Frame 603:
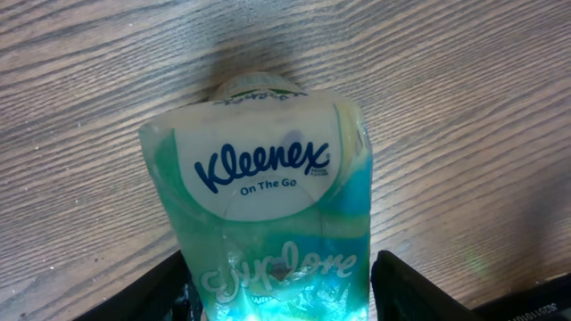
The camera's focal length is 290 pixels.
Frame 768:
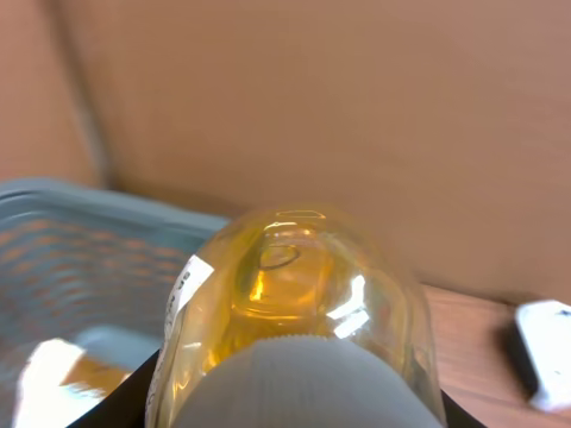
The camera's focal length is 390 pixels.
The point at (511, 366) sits 584 millimeters from the camera.
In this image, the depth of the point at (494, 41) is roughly 382 millimeters.
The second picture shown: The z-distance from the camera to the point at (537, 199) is 499 millimeters.
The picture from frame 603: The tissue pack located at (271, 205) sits 67 millimeters from the camera.
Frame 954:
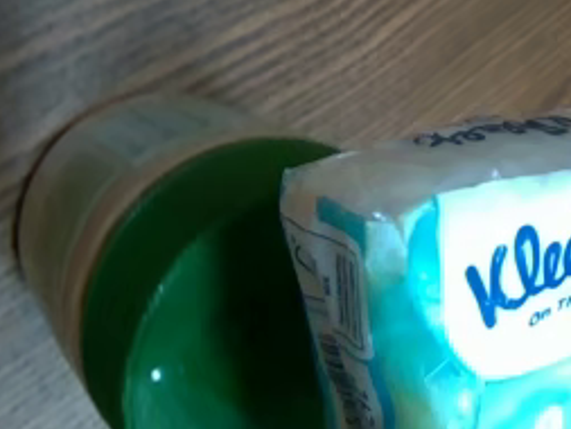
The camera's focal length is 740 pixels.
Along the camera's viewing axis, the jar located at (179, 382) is 113 millimeters out.
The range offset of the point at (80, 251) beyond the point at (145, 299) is 20 millimeters.
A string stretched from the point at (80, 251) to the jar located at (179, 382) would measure 31 millimeters.
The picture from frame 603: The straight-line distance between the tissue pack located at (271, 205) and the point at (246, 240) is 11 millimeters.
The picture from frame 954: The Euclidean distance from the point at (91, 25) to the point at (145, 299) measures 86 millimeters.
